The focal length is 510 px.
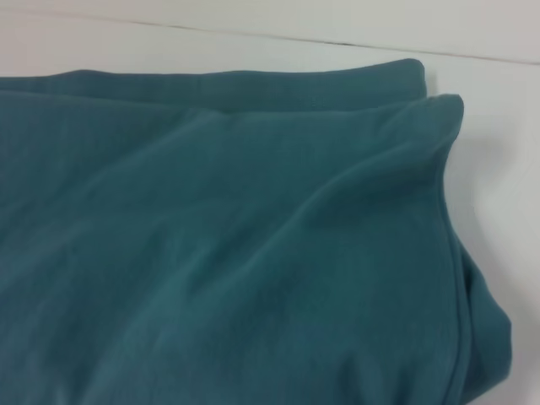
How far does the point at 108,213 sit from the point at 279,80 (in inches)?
4.86

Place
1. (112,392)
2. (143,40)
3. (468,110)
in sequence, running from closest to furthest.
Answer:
1. (112,392)
2. (468,110)
3. (143,40)

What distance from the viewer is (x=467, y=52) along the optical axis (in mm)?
298

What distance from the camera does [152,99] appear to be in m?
0.31

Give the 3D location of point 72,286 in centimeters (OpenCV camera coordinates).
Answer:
(-9.4, 3.9, 24.0)

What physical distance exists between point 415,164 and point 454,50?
0.10 meters

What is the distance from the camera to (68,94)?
32.0 centimetres

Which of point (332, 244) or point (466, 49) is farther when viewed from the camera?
point (466, 49)

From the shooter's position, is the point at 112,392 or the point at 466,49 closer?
the point at 112,392

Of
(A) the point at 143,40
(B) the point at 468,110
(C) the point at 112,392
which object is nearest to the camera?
(C) the point at 112,392

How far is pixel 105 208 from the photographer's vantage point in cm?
26.5

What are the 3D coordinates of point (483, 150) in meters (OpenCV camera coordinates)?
(0.105, -0.027, 0.260)

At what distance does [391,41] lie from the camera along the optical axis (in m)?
0.31

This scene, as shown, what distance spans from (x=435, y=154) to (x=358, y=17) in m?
0.13

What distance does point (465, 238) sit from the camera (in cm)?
23.5

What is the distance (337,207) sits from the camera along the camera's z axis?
0.778ft

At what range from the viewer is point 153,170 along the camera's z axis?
27.2 centimetres

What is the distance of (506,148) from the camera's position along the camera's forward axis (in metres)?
0.26

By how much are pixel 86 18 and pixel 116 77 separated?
7.9cm

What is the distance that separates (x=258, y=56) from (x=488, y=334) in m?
0.21

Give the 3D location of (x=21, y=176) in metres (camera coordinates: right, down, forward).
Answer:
(-0.140, -0.015, 0.285)

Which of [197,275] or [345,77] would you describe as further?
[345,77]

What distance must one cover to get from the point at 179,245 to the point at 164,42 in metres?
0.16
